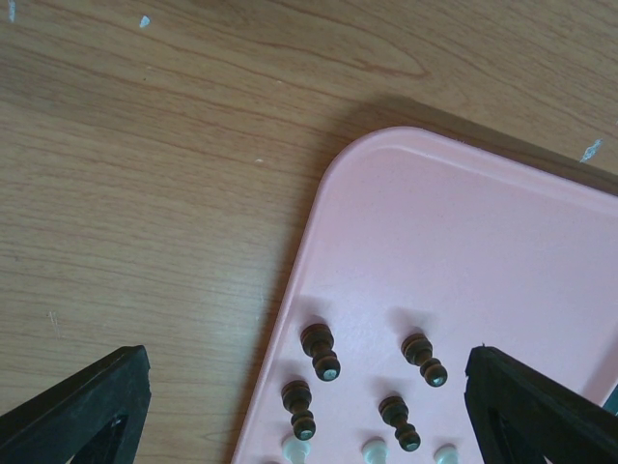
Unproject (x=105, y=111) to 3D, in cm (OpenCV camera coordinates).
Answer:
(-7.3, -4.5, 13.7)

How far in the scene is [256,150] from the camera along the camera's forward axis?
153mm

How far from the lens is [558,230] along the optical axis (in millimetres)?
195

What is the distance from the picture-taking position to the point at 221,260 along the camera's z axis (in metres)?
0.167

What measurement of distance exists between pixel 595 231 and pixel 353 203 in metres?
0.138

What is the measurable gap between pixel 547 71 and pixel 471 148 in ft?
0.173

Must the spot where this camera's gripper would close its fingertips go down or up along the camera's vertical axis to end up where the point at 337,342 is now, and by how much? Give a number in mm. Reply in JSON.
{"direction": "down", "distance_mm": 21}

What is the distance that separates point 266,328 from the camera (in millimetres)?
184

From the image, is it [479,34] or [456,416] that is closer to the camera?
[479,34]

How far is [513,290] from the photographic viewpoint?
203 millimetres

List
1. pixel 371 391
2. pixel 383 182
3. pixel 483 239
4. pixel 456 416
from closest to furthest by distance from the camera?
pixel 383 182, pixel 483 239, pixel 371 391, pixel 456 416

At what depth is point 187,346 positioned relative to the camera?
0.179 metres

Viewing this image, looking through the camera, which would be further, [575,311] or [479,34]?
[575,311]

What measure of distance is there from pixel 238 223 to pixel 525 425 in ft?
0.402

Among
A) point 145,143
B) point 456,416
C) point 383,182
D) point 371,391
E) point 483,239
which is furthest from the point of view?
point 456,416

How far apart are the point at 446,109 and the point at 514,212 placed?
0.064m

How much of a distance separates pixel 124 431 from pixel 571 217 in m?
0.216

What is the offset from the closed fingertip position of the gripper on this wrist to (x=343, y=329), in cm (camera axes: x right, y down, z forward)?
(1.8, 1.3, 9.5)

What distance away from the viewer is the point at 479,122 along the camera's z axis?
16.8cm

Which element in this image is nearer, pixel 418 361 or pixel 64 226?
pixel 64 226

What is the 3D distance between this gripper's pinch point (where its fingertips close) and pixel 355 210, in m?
0.089

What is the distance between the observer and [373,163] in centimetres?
16.2

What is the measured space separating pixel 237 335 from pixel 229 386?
3.1 centimetres

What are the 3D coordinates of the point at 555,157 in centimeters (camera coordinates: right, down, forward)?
(12.2, -3.7, 18.2)

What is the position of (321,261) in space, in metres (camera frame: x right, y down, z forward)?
(0.007, 0.013, 0.174)

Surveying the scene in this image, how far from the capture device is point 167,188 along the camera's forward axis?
5.97 inches

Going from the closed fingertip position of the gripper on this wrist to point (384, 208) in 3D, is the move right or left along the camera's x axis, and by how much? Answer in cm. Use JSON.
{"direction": "right", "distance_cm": 3.5}
